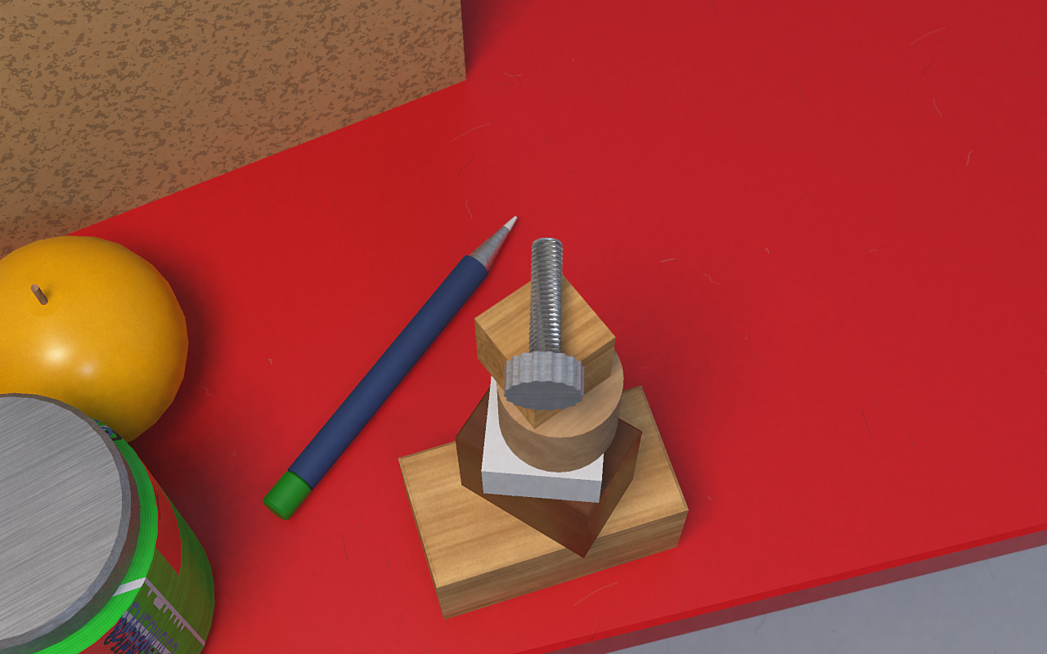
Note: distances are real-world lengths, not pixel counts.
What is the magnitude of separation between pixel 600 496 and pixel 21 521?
0.16 metres

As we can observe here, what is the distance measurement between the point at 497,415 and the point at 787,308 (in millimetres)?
176

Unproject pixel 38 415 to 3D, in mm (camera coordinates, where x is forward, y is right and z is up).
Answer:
(418, -138, -25)

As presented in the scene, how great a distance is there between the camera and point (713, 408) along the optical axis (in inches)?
21.10

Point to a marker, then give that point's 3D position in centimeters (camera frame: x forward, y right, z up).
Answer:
(383, 378), at (52.9, -5.1, -1.8)

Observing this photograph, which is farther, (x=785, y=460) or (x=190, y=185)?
(x=190, y=185)

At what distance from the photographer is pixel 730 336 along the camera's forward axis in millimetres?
548

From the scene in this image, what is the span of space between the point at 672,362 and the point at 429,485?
11.5 cm

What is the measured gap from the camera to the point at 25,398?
16.55 inches

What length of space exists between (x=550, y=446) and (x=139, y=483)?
125 mm

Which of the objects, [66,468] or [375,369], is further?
[375,369]

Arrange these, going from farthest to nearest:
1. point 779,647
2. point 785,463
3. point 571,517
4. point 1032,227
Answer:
point 779,647, point 1032,227, point 785,463, point 571,517

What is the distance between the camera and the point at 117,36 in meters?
0.48

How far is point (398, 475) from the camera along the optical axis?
20.71 inches

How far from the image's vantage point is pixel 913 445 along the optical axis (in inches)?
20.85

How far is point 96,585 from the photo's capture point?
1.308 ft

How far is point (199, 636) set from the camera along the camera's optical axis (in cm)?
48.6

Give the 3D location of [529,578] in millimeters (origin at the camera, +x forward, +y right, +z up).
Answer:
(489, 2, -84)
